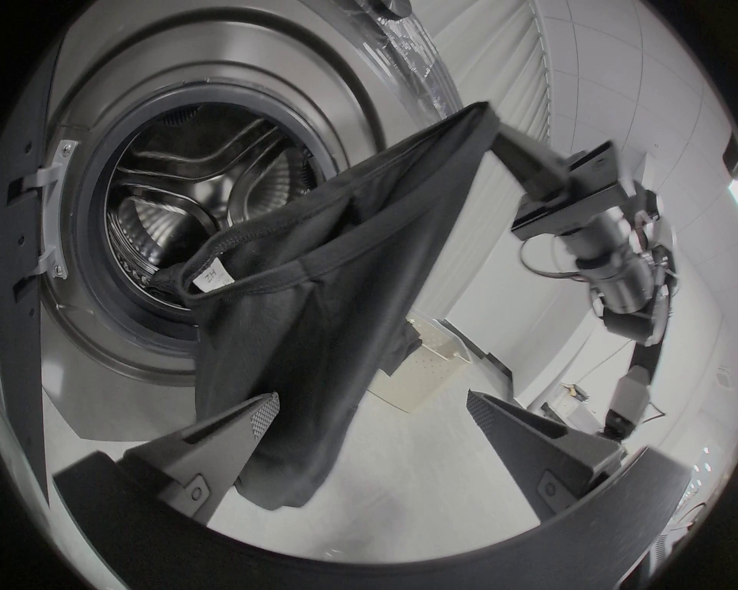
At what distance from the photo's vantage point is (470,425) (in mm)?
923

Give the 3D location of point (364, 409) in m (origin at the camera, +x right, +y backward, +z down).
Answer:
(-0.014, -0.691, 0.433)

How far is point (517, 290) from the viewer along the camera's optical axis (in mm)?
2013

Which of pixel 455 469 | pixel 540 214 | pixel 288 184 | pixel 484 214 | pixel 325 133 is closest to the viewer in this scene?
pixel 540 214

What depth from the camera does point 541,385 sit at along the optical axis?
4.454ft

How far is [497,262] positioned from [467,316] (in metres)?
0.75

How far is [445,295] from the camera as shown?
194.1cm

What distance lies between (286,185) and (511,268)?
2482 mm

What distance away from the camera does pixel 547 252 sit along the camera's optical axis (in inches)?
71.73

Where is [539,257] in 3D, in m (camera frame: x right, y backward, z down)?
(2.000, -1.875, -0.446)

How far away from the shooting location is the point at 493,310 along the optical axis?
215.2 cm

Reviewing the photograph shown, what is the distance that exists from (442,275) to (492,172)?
2.931 ft

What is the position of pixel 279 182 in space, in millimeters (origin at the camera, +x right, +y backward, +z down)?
(-224, -436, -284)

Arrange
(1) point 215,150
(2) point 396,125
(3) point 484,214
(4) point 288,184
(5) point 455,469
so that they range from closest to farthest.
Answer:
1. (2) point 396,125
2. (1) point 215,150
3. (4) point 288,184
4. (5) point 455,469
5. (3) point 484,214

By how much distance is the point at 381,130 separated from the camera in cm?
20.2

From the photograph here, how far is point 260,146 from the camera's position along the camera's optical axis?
0.34 meters

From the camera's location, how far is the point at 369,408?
0.71 meters

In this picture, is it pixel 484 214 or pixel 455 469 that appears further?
pixel 484 214

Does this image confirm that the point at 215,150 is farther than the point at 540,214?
Yes

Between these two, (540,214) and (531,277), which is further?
(531,277)

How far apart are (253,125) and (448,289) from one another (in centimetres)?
192.6

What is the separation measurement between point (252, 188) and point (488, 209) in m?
1.72

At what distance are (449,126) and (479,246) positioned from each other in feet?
6.62
